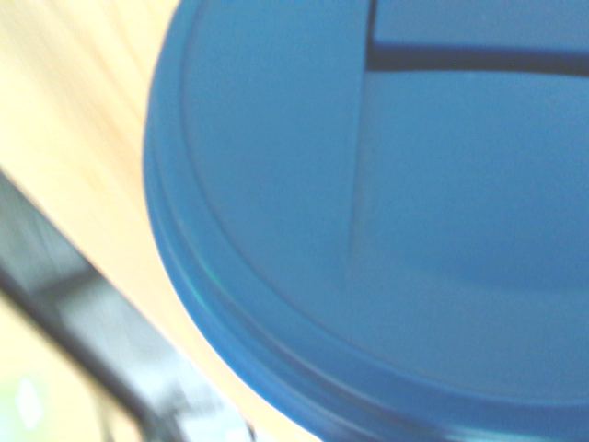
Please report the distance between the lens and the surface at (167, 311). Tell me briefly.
Roughly 0.379 meters from the viewpoint.
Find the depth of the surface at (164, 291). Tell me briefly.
Looks like 0.376 meters.
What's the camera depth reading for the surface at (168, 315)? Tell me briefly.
Somewhere near 0.380 meters.
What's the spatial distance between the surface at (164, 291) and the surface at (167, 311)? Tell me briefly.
My estimate is 0.014 meters.
